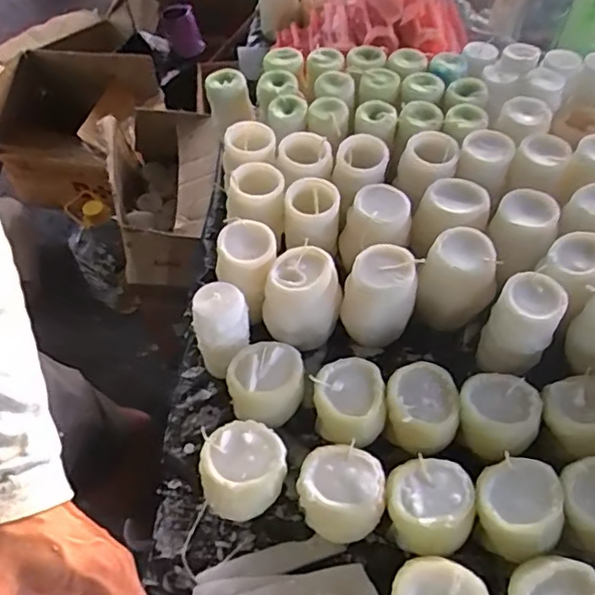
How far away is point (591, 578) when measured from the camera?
1.448 ft

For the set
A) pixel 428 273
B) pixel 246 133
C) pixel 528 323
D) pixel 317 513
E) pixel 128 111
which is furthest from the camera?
pixel 128 111

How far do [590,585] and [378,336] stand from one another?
0.28m

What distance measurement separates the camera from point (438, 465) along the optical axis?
503mm

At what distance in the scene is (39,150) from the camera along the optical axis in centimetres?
134.5

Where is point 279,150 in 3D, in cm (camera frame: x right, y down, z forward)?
(-2.1, -16.7, 67.4)

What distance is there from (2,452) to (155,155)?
3.361 ft

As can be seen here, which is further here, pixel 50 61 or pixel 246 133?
pixel 50 61

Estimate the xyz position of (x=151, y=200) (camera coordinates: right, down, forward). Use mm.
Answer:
(-311, -206, 1261)

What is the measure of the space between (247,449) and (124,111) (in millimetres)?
1061

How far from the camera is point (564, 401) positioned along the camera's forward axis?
0.54 m

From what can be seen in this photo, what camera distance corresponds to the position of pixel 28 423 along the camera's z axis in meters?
0.36

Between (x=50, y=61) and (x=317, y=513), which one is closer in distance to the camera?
(x=317, y=513)

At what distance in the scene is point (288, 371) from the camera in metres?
0.55

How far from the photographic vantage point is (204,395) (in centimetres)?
60.6

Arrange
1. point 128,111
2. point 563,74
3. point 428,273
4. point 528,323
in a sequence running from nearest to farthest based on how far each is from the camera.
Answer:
point 528,323 → point 428,273 → point 563,74 → point 128,111

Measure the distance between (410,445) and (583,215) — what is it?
314 mm

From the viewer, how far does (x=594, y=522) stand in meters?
0.47

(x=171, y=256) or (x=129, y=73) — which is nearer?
(x=171, y=256)

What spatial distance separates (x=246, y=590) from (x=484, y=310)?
365 millimetres

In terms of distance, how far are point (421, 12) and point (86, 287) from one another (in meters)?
1.01

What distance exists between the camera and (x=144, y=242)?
41.68 inches

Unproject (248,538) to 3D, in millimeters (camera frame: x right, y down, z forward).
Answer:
(-44, 214, 524)
